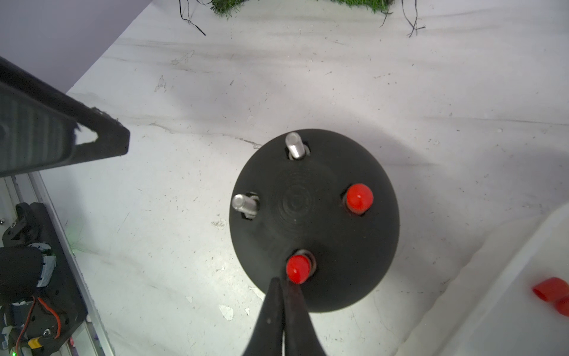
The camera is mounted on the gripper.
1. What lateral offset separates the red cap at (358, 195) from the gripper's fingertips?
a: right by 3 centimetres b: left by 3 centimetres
a: right by 3 centimetres
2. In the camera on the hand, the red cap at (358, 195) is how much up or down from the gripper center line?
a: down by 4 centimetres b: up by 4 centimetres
b: up by 4 centimetres
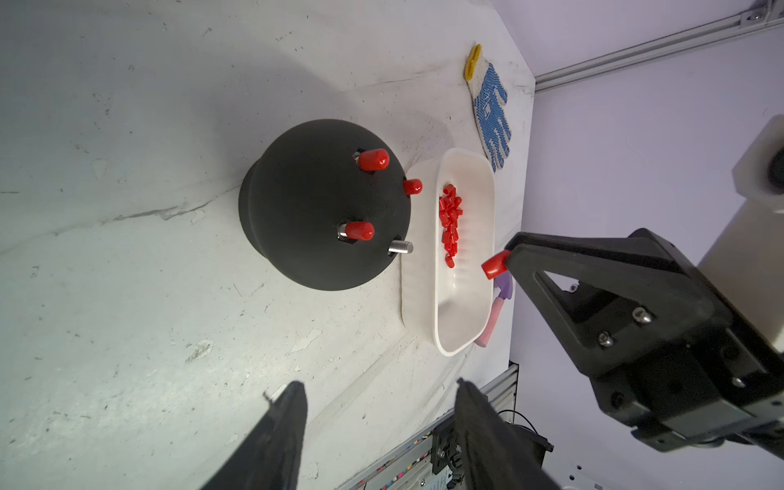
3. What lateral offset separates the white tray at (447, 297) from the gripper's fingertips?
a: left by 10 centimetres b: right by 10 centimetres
b: right by 10 centimetres
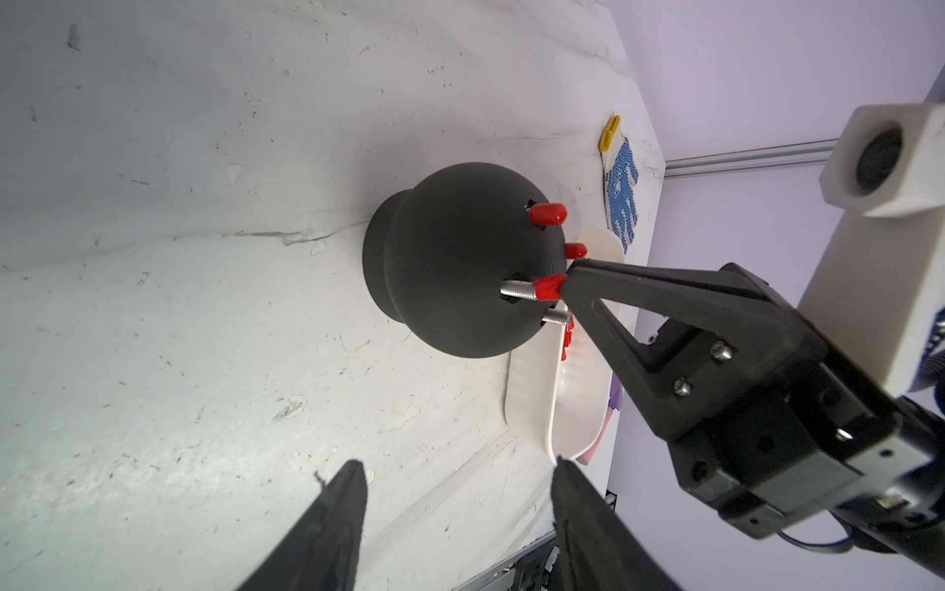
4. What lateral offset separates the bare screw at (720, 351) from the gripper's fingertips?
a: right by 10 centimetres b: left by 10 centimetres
a: right by 10 centimetres
